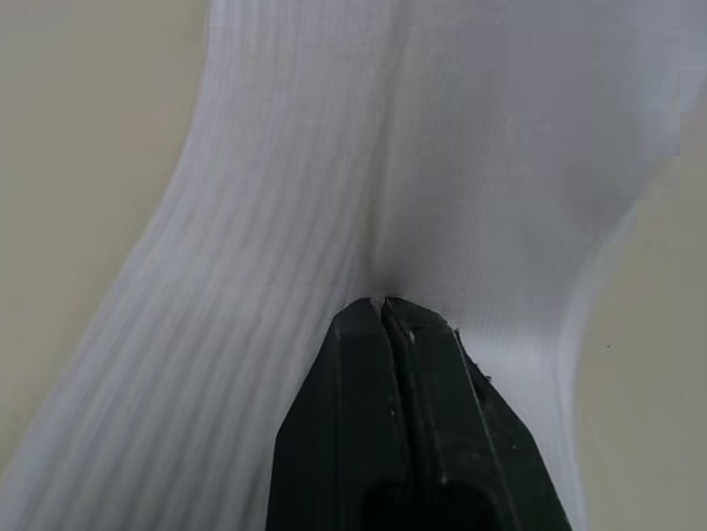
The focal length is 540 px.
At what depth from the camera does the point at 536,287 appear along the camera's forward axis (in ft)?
0.321

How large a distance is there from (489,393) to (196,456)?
0.039m

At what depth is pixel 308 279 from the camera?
3.44 inches

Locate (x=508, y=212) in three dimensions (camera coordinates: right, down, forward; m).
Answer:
(0.028, -0.010, 0.099)

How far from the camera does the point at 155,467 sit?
0.225ft

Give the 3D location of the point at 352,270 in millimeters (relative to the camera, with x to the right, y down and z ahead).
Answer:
(0, 1, 89)

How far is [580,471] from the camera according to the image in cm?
8.8

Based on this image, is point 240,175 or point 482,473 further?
point 240,175

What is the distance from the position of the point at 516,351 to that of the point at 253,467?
4.9cm

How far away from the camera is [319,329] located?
8.1cm

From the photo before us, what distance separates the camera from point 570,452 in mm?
89

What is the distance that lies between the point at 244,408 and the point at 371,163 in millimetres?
47

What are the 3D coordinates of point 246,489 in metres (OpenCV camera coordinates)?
(-0.014, 0.029, 0.068)

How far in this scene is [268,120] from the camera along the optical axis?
0.317ft

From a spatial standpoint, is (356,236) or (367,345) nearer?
(367,345)

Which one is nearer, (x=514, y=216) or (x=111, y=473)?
(x=111, y=473)

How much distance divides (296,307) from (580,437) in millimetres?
52

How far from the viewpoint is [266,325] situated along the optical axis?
8.2 centimetres

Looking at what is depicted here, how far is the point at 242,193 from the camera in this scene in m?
0.093

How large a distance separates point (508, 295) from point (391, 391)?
4.0 cm
